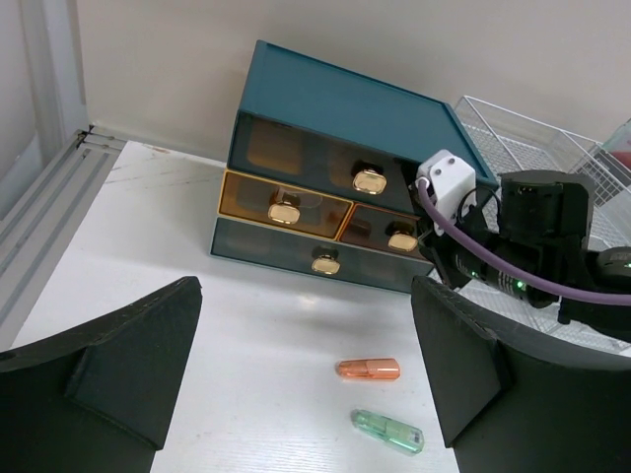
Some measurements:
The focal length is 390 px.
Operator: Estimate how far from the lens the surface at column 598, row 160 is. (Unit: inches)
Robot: Estimated at 27.2 inches.
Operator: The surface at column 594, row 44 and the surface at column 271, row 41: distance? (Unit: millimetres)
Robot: Straight line: 526 millimetres.
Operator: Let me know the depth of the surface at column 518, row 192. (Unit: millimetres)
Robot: The camera is 330 millimetres from the surface at column 518, row 192.
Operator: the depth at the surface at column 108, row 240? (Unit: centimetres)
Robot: The camera is 51.4 centimetres from the surface at column 108, row 240.
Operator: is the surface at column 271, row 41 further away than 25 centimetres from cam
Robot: Yes
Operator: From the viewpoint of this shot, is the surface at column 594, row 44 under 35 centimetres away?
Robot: No
